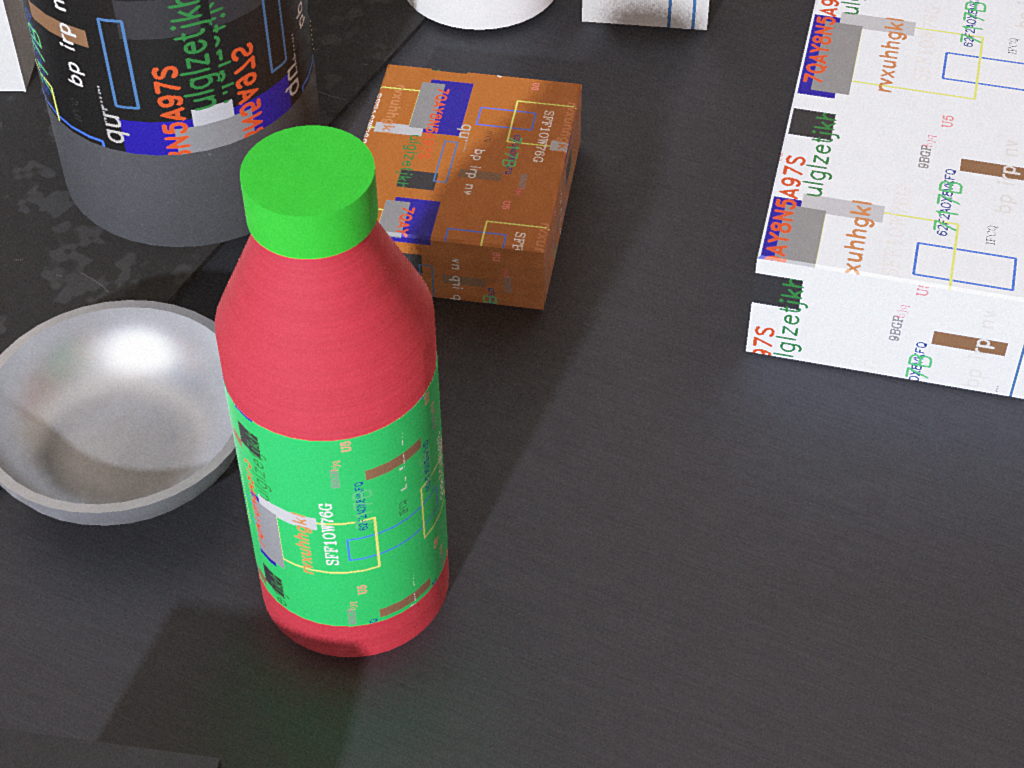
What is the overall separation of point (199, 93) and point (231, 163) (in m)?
0.03

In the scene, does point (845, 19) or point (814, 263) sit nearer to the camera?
point (814, 263)

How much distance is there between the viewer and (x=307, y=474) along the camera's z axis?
0.47 m

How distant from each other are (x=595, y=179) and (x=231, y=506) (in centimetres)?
17.7

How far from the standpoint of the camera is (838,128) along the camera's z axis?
607 mm

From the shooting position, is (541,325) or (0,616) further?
(541,325)

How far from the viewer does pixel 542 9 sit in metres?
0.71

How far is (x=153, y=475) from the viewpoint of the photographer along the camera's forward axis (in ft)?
1.85

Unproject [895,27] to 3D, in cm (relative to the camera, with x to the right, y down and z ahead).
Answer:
(12.7, -11.8, 64.0)

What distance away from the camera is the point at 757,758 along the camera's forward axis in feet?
1.66

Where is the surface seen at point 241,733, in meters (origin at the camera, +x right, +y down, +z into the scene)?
(-0.072, 0.093, 0.513)

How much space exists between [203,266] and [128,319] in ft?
0.17

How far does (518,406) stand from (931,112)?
162 mm

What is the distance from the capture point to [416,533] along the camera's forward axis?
501mm

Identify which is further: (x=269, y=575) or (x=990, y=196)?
(x=990, y=196)

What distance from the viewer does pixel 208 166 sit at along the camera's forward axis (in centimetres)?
60.7

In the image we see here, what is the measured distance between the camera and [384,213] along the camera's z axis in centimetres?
60.5
